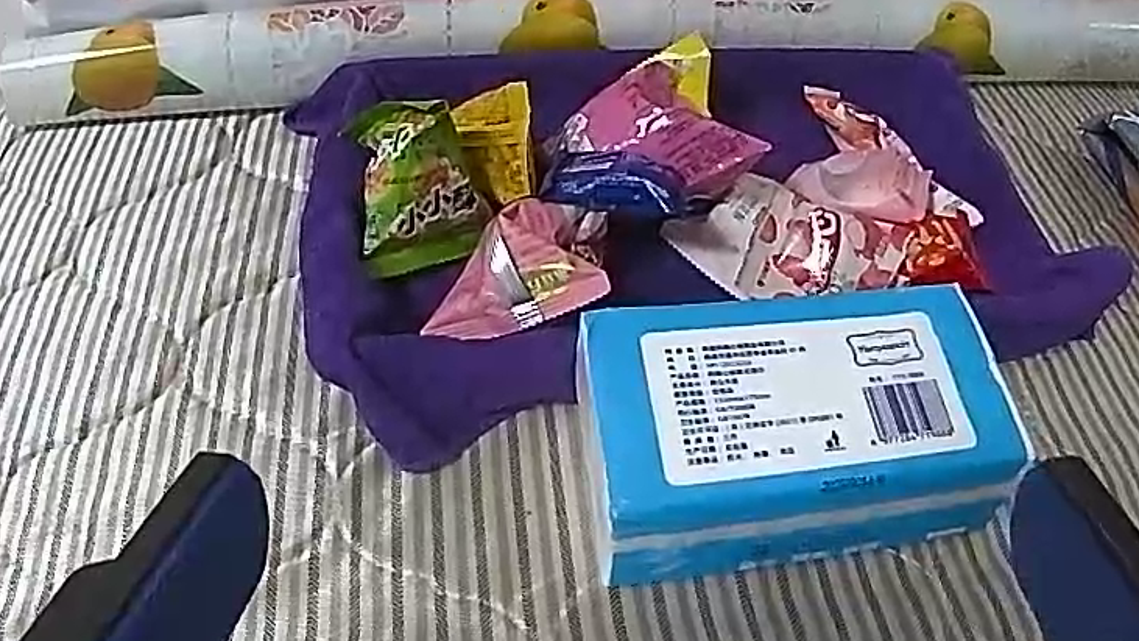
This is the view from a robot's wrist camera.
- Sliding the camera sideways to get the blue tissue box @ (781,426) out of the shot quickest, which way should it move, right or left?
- Left.
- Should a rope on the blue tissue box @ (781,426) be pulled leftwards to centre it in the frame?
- Yes.
